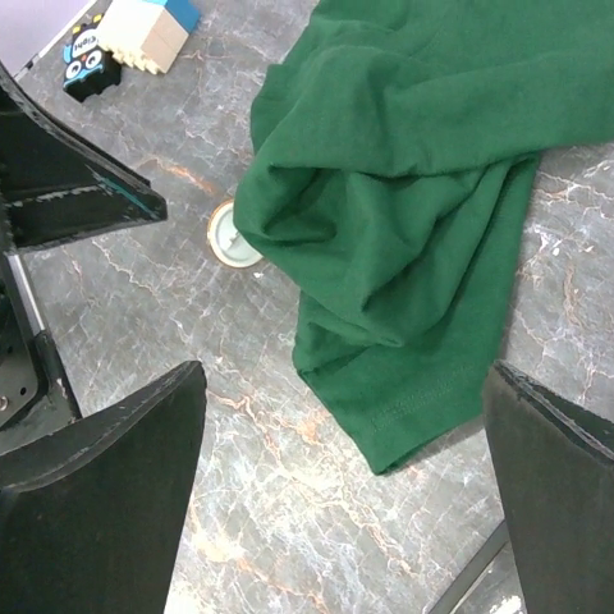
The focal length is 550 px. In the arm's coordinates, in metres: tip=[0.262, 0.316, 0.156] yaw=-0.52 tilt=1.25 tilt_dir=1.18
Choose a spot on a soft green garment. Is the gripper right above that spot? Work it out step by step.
Soft green garment: pixel (417, 101)
Going straight down, the gripper lands at: (449, 428)
Offset right in the picture ≈ 0.003 m
Offset up in the picture ≈ 0.160 m
Picture right, in the arm's axes = (cos(yaw), sin(yaw)) = (cos(-0.52), sin(-0.52)) = (0.868, -0.497)
Picture up, in the arm's axes = (-sin(yaw), cos(yaw)) = (0.497, 0.868)
Move = offset right × picture right + offset up × picture up = 0.003 × (0.868, -0.497) + 0.160 × (0.497, 0.868) = (0.082, 0.137) m
Target = tip + move = (0.262, 0.316) + (0.082, 0.137) = (0.344, 0.453) m
Length of the move = √(0.082² + 0.137²) = 0.160 m
Lined up (within 0.02 m)? 0.160 ≥ 0.02, so no
